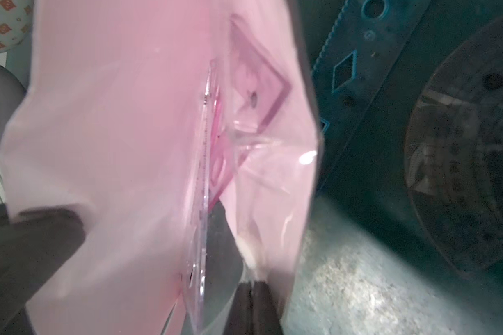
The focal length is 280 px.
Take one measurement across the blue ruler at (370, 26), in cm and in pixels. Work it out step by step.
Physical span ≈ 3.1 cm
Edges: (341, 10), (404, 46)
Apparent span = √((404 - 341)² + (46 - 10)²) = 73 px
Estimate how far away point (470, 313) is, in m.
0.10
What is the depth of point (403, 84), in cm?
11.2
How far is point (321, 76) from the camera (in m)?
0.13
